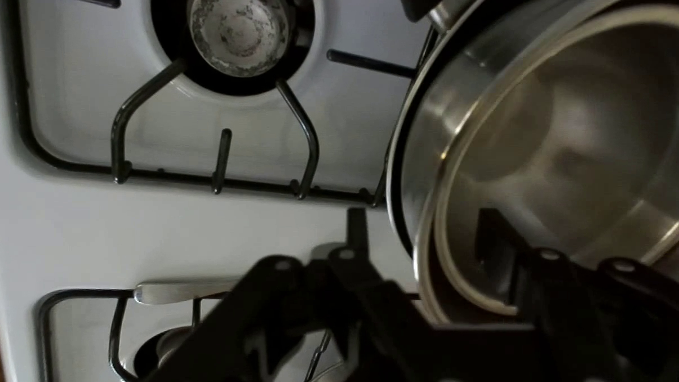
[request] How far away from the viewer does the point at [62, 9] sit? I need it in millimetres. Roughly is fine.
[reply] It's 233 millimeters away.
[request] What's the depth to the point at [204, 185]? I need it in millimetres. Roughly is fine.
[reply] 298 millimeters, roughly.
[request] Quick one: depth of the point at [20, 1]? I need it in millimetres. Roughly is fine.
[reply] Depth: 222 millimeters.
